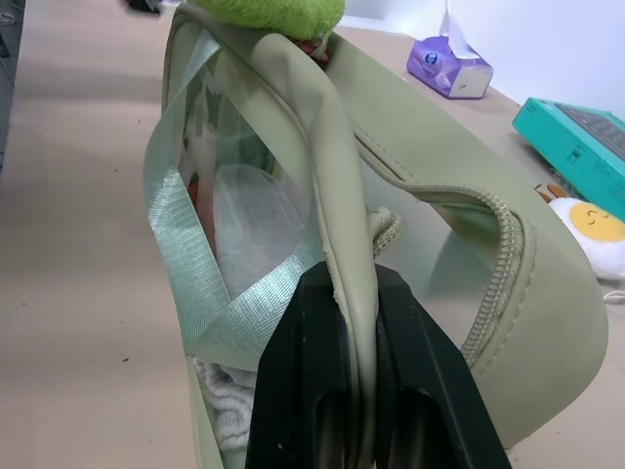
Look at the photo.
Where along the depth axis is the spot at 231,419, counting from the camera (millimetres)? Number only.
180
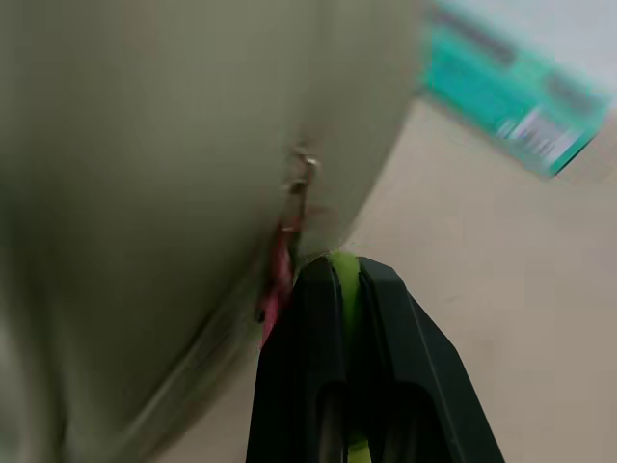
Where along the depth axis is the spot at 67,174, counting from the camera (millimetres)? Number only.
74
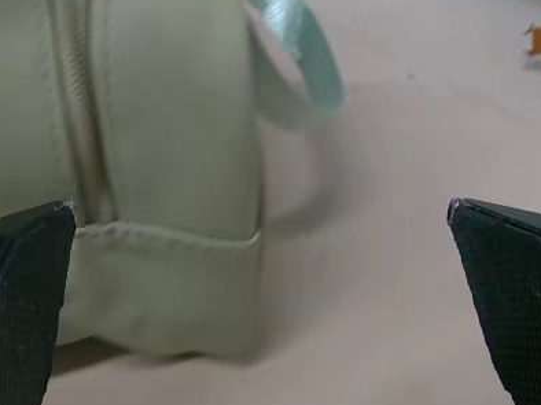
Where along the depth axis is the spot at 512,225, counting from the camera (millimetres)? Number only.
86
